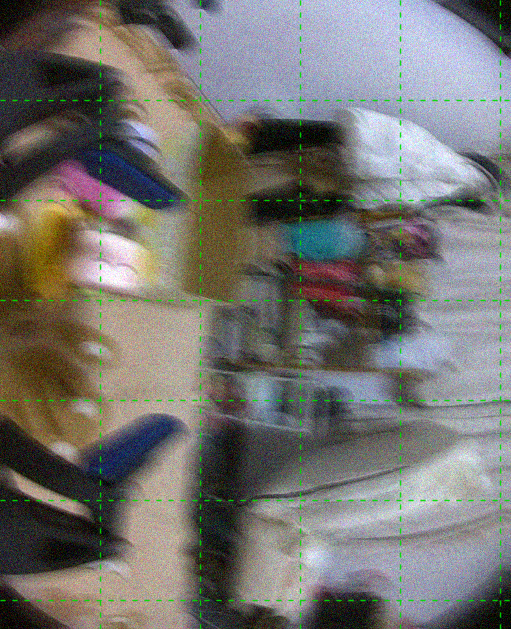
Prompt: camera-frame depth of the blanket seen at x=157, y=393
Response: Approx. 13.7 in.

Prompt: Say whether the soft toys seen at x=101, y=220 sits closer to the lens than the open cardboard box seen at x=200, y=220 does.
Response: Yes.

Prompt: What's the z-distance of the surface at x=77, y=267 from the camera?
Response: Approx. 7.2 in.

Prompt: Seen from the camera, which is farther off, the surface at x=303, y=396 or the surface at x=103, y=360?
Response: The surface at x=303, y=396.

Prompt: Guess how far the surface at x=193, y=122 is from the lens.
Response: Approx. 15.4 in.

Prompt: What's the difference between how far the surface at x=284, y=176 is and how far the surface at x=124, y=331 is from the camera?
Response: Approx. 28.5 in.

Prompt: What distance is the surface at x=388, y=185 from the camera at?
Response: Approx. 29.8 in.

